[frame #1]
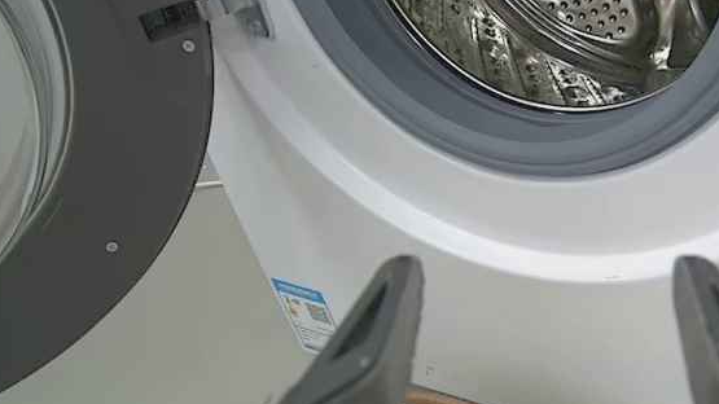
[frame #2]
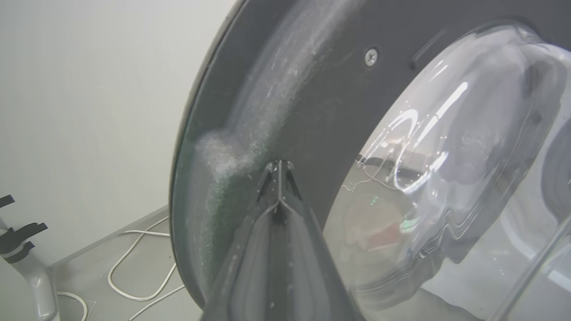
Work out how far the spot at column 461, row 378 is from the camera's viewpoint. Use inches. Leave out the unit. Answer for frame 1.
24.5
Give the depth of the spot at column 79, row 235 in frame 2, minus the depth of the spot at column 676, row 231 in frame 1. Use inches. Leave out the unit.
12.1
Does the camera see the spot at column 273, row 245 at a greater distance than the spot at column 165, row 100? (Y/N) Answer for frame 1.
Y.
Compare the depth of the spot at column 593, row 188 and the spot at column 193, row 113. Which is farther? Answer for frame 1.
spot at column 193, row 113
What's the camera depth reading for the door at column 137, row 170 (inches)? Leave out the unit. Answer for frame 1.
19.4
